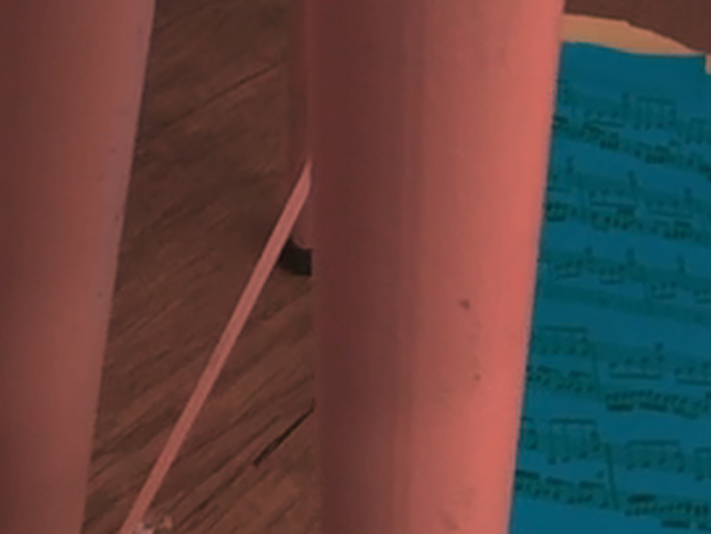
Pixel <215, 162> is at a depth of 0.366 m.
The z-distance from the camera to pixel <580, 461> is 0.328 m.
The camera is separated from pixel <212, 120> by 0.378 m.
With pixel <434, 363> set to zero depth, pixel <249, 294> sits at 0.272 m.
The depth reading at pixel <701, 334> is 0.375 m.
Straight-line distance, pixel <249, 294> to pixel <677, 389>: 0.152 m.
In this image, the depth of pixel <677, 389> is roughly 0.356 m.
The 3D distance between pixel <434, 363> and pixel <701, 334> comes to 0.337 m.
